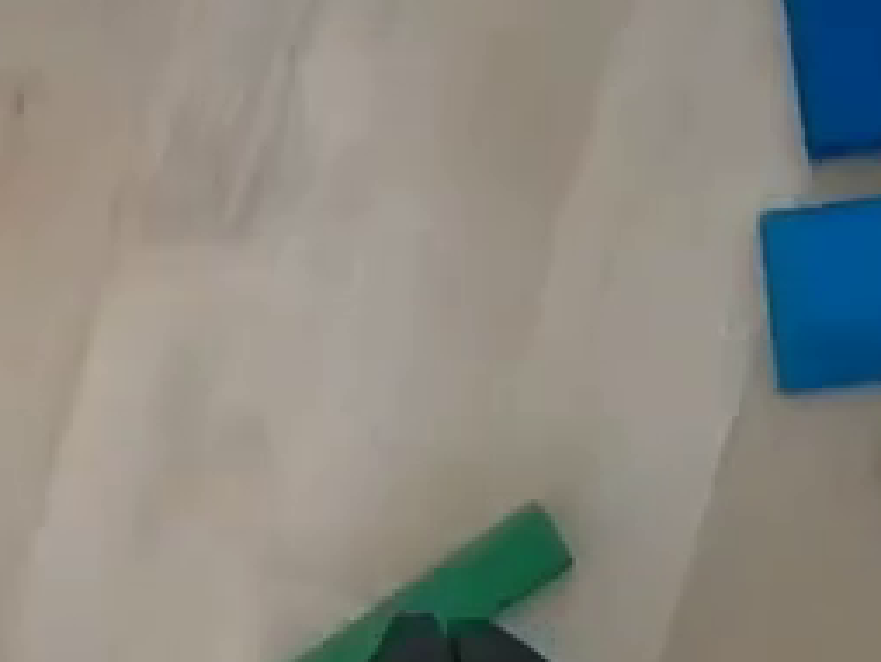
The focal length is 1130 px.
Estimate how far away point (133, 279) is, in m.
0.25
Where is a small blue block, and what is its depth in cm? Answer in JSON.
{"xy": [858, 258], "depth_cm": 21.9}
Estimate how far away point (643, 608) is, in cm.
24.0
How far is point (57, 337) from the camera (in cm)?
25.5
